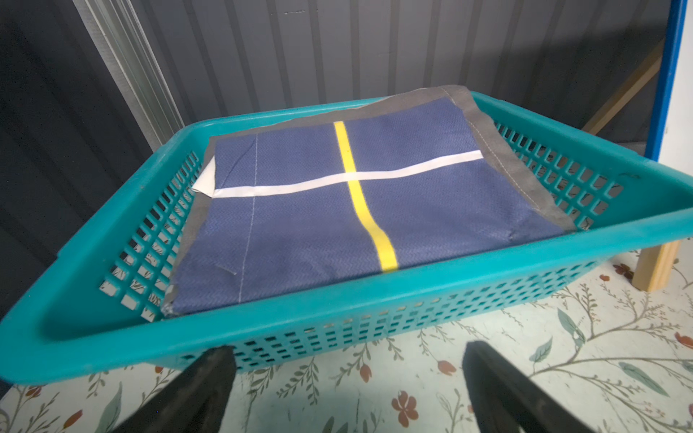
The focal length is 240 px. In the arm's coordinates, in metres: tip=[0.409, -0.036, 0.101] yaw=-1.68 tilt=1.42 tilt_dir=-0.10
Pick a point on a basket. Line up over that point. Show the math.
Basket: pixel (374, 296)
Where the gripper would land: (358, 428)
Error right in the image ~ 0.013 m
Error up in the image ~ 0.017 m
Image right, in the arm's axes = (cos(yaw), sin(yaw)) = (cos(-1.68), sin(-1.68)) = (-0.109, -0.994)
Image up, in the arm's axes = (-sin(yaw), cos(yaw)) = (0.994, -0.109)
Move = error right * image right + error up * image up = 0.013 * (-0.109, -0.994) + 0.017 * (0.994, -0.109) = (0.015, -0.015) m
New position = tip + move = (0.409, -0.036) + (0.015, -0.015) = (0.424, -0.051) m
Length of the move = sqrt(0.015**2 + (-0.015)**2) = 0.021 m
Lined up before moving (within 0.02 m)? 0.021 >= 0.02, so no
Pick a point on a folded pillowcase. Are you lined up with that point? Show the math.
Folded pillowcase: pixel (338, 195)
Where the gripper would land: (358, 428)
Error right in the image ~ -0.005 m
Error up in the image ~ 0.102 m
Image right, in the arm's axes = (cos(yaw), sin(yaw)) = (cos(-1.68), sin(-1.68)) = (-0.109, -0.994)
Image up, in the arm's axes = (-sin(yaw), cos(yaw)) = (0.994, -0.109)
Move = error right * image right + error up * image up = -0.005 * (-0.109, -0.994) + 0.102 * (0.994, -0.109) = (0.102, -0.006) m
New position = tip + move = (0.409, -0.036) + (0.102, -0.006) = (0.511, -0.042) m
Length of the move = sqrt(0.102**2 + (-0.006)**2) = 0.102 m
Lined up (within 0.02 m)? 0.102 >= 0.02, so no
